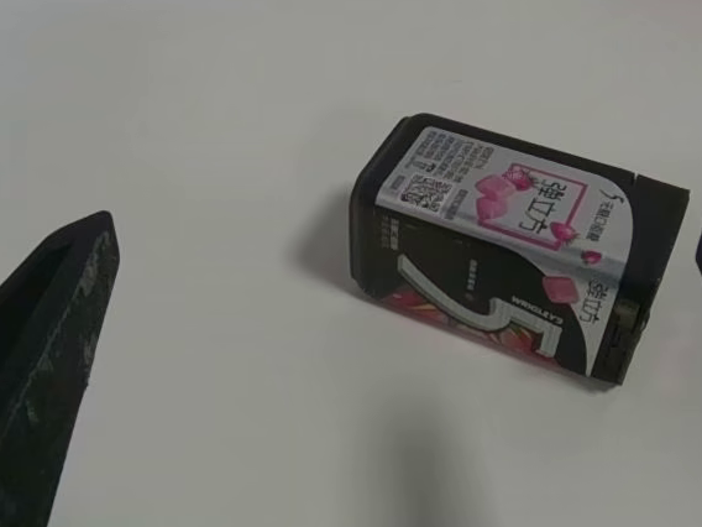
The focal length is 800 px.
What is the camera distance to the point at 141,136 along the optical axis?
1.036ft

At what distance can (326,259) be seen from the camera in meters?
0.27

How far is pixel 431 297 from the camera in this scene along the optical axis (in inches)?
9.47

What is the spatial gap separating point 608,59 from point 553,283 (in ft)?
0.53

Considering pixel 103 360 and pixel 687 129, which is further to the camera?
pixel 687 129

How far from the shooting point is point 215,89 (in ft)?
1.09

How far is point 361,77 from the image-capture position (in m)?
0.33

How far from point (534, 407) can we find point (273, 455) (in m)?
0.07

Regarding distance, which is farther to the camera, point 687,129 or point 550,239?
point 687,129

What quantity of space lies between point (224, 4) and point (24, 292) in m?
0.30

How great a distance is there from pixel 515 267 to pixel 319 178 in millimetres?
102

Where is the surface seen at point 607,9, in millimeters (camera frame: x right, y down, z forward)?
(116, -115, 360)

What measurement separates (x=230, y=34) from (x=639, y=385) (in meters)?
0.23

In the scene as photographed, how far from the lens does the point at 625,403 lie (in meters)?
0.23

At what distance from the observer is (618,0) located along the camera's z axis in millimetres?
366

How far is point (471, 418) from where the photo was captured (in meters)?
0.23

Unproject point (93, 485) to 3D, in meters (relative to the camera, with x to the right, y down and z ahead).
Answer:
(-0.070, 0.061, 0.217)

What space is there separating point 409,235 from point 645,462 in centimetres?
8.9

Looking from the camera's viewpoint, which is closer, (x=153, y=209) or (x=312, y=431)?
(x=312, y=431)

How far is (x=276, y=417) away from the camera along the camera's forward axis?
0.23 m

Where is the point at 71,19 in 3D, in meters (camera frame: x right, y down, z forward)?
(-0.133, -0.116, 0.375)
